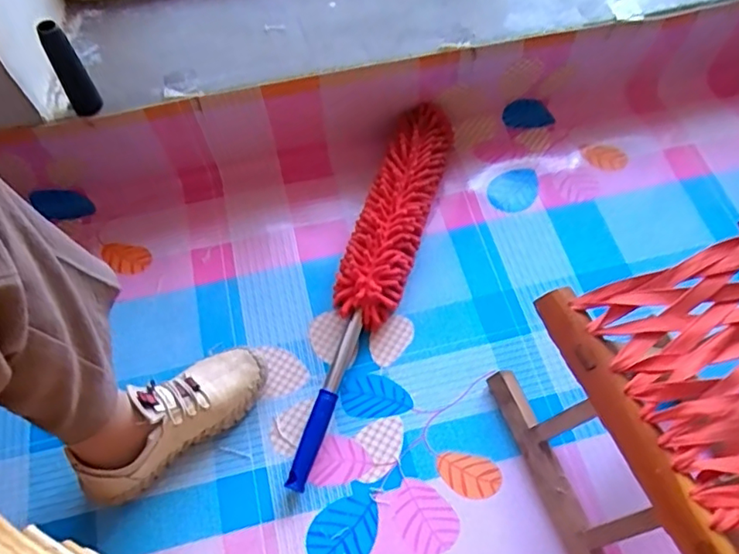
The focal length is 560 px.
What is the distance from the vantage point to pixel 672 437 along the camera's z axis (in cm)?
42.3

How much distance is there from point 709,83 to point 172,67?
79.4cm

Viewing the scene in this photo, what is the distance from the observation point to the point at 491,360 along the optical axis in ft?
2.33

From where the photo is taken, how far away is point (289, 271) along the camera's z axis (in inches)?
30.25

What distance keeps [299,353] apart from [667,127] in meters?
0.66

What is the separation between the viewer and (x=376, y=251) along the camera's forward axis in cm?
72.0

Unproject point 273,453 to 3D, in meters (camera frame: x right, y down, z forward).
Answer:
(-0.114, 0.211, 0.669)

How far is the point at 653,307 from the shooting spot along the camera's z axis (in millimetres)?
481

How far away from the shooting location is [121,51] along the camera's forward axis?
29.98 inches

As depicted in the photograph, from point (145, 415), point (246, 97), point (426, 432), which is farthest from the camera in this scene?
point (246, 97)

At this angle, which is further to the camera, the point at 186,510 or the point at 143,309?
the point at 143,309

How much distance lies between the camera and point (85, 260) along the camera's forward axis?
1.850 ft

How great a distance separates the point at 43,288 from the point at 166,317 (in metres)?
0.29

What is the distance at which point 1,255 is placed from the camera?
412 millimetres

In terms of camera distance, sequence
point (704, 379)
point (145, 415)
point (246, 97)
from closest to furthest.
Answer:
point (704, 379), point (145, 415), point (246, 97)

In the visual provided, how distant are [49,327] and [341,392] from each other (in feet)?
1.13

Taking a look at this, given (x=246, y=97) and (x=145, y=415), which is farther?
(x=246, y=97)

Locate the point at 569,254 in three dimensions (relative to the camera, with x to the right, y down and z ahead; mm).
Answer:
(273, -30, 764)

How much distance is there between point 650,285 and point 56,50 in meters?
0.68

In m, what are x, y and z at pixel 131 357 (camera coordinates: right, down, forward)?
(-0.303, 0.102, 0.714)

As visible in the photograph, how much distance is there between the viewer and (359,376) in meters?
0.71

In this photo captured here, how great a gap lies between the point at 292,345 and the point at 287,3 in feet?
1.54

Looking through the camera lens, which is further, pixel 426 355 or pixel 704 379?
pixel 426 355
